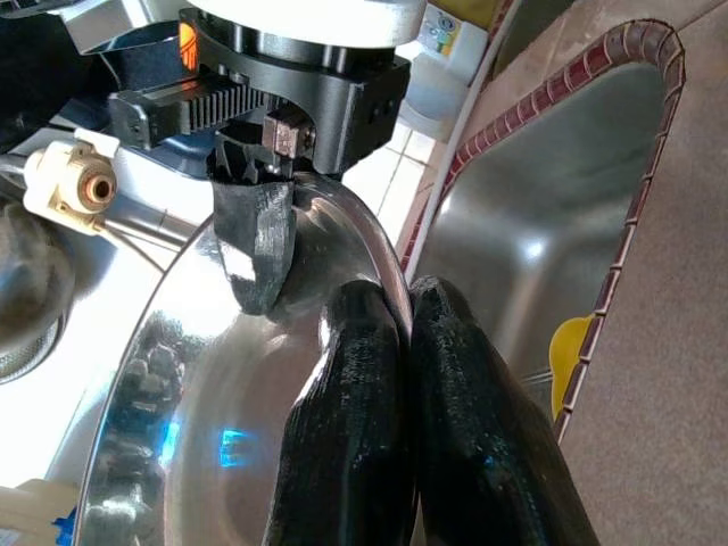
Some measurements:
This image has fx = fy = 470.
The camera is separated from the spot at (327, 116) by 12.4 cm.
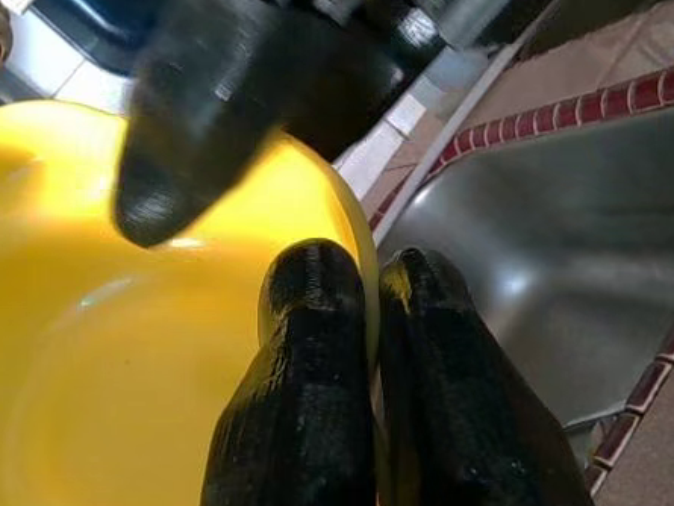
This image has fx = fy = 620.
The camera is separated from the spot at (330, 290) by 8.4 cm.
